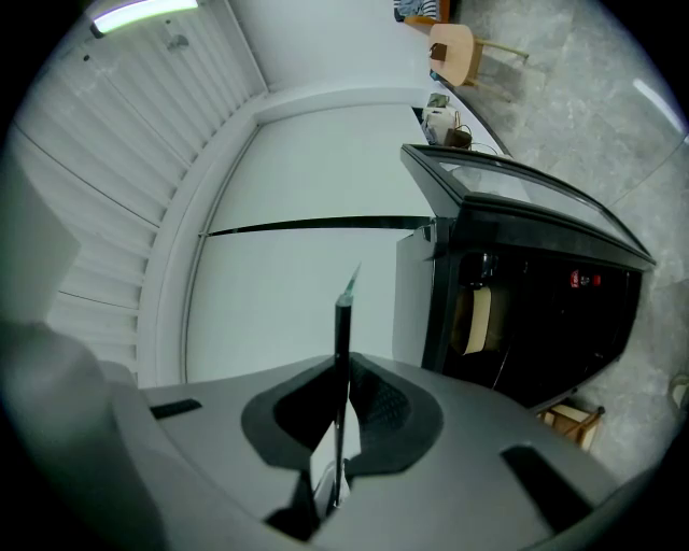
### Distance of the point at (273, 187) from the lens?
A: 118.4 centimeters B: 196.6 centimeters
A: 118.4 centimeters

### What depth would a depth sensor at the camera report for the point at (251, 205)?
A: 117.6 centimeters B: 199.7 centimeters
A: 117.6 centimeters

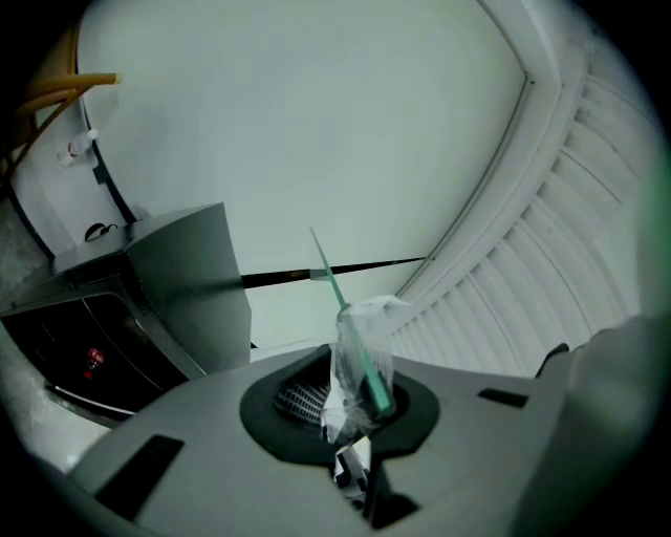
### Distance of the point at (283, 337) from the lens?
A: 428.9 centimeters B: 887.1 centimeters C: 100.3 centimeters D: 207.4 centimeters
D: 207.4 centimeters

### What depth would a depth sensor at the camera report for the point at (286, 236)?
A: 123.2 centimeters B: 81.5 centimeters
B: 81.5 centimeters

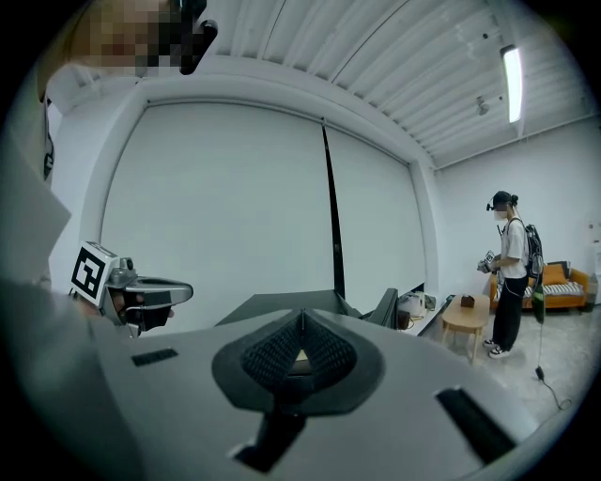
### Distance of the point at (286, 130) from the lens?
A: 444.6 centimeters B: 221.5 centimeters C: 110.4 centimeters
C: 110.4 centimeters

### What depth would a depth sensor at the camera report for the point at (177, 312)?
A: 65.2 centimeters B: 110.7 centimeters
A: 65.2 centimeters

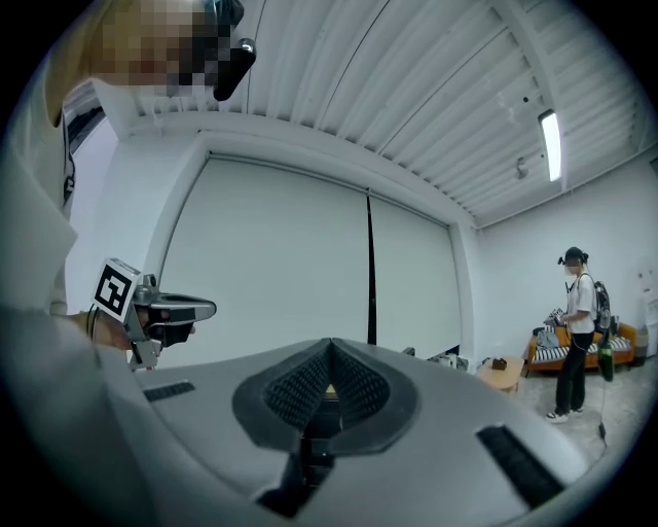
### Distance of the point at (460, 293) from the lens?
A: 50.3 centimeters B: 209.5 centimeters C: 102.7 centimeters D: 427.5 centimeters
B: 209.5 centimeters

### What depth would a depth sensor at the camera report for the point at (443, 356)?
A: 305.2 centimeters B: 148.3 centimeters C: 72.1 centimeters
B: 148.3 centimeters

